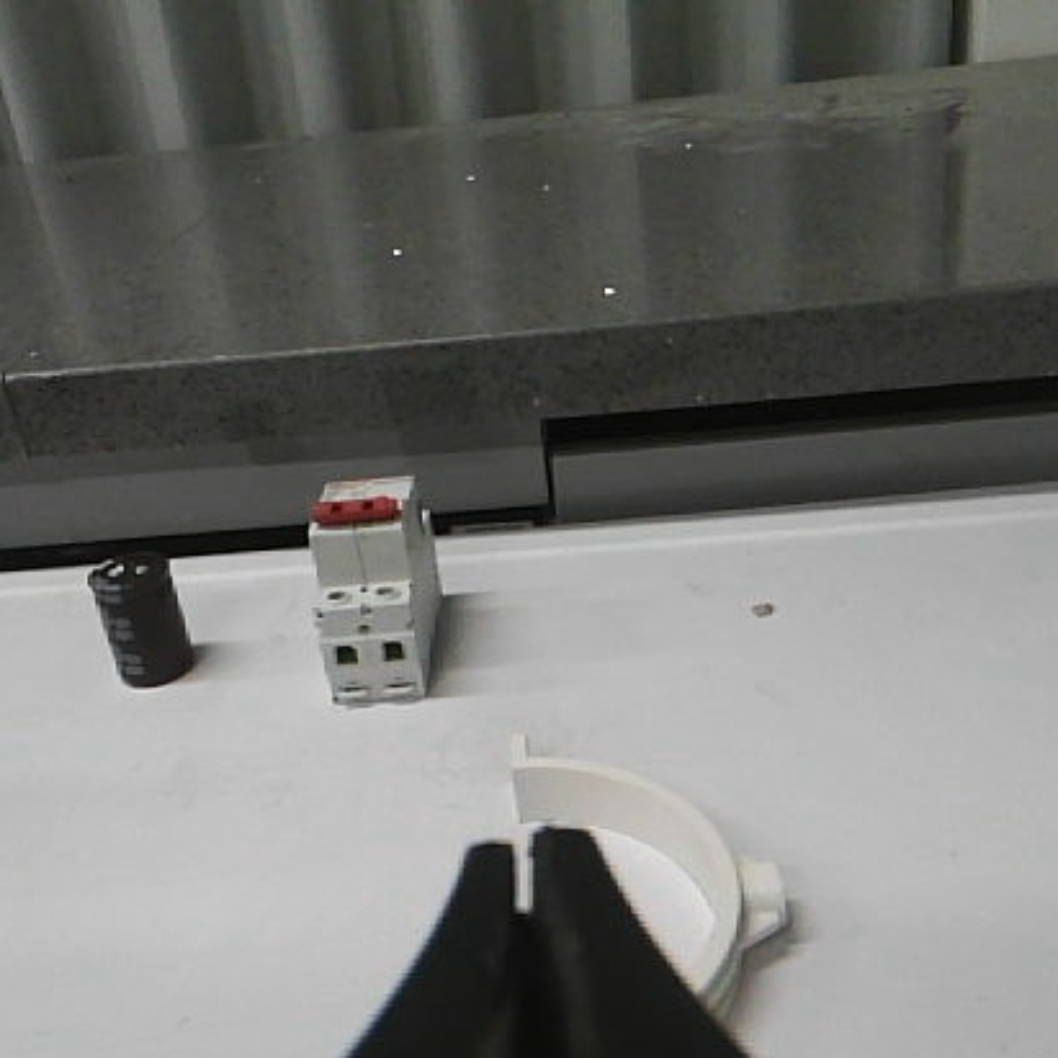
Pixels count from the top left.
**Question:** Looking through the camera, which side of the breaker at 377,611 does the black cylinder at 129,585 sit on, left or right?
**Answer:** Left

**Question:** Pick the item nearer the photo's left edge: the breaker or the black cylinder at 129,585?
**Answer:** The black cylinder

